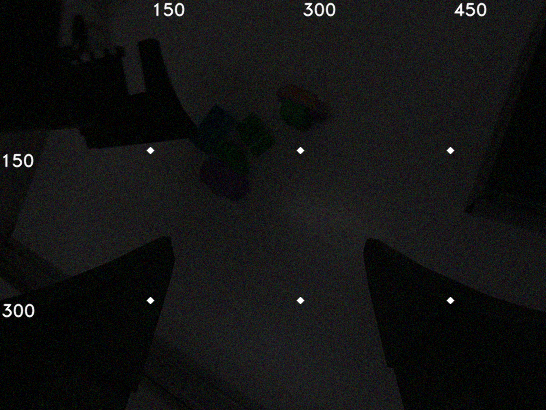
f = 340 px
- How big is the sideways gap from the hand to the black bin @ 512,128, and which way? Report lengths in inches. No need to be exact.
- 6 inches right.
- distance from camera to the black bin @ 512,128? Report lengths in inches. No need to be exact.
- 9 inches.
